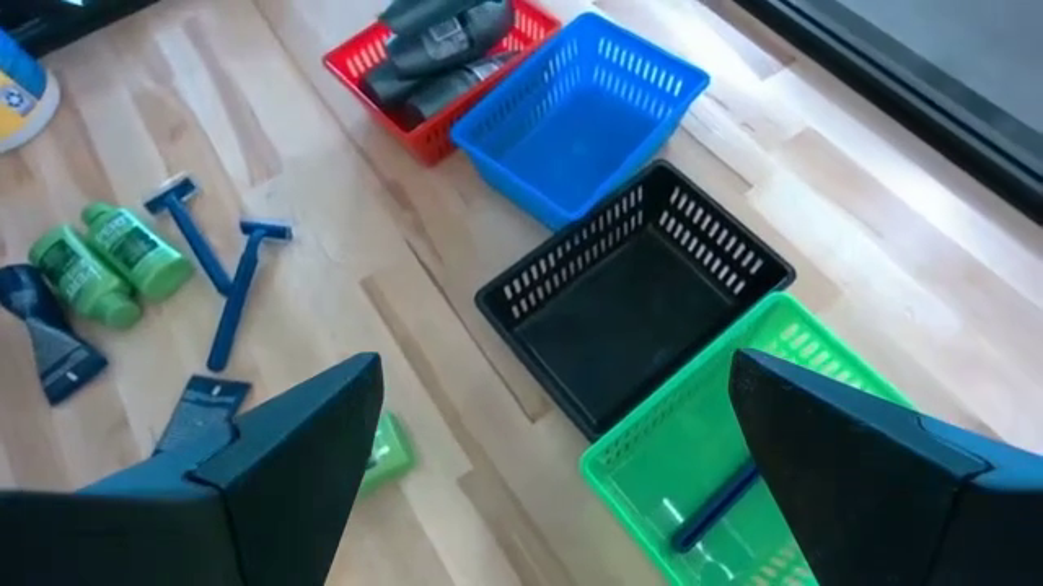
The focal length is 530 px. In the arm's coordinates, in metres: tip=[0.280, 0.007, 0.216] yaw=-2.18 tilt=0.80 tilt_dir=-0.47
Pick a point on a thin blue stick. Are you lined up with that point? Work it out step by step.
Thin blue stick: at (717, 505)
Going straight down, the gripper lands at: (589, 473)
Error right in the picture ~ 0.071 m
Error up in the picture ~ -0.013 m
Picture right, in the arm's axes = (cos(yaw), sin(yaw)) = (cos(-2.18), sin(-2.18)) = (-0.572, -0.820)
Picture up, in the arm's axes = (-sin(yaw), cos(yaw)) = (0.820, -0.572)
Move = error right * picture right + error up * picture up = 0.071 * (-0.572, -0.820) + (-0.013) * (0.820, -0.572) = (-0.051, -0.051) m
Target = tip + move = (0.280, 0.007) + (-0.051, -0.051) = (0.229, -0.044) m
Length of the move = sqrt((-0.051)**2 + (-0.051)**2) = 0.072 m
Lined up (within 0.02 m)? 0.072 >= 0.02, so no
